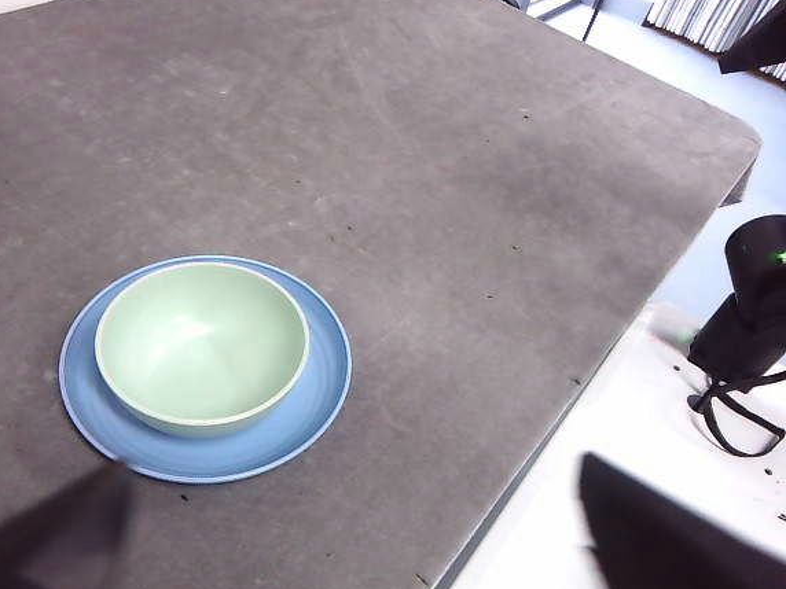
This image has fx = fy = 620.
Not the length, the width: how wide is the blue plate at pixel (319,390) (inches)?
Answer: 8.2 inches
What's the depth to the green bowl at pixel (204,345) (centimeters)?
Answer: 47.6 centimeters
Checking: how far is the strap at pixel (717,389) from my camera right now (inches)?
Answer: 20.4 inches
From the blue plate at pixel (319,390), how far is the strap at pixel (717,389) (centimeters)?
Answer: 33.1 centimeters
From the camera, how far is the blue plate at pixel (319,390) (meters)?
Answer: 0.460 meters
